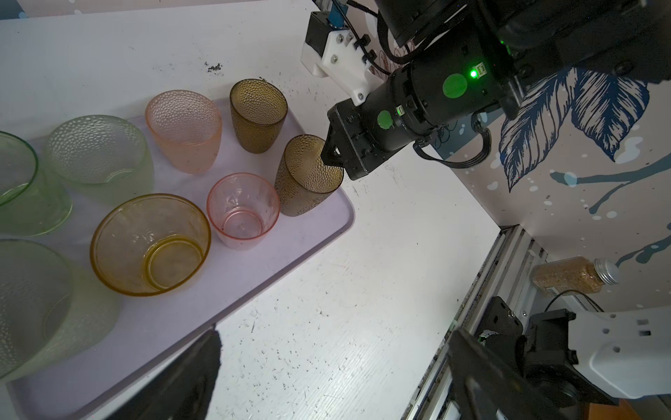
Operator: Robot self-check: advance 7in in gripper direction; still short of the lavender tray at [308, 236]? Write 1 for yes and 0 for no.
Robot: 1
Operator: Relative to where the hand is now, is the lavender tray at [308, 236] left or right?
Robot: My answer: left.
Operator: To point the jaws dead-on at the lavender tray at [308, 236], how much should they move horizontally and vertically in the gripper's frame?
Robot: Move 1.4in to the left and 4.3in down.
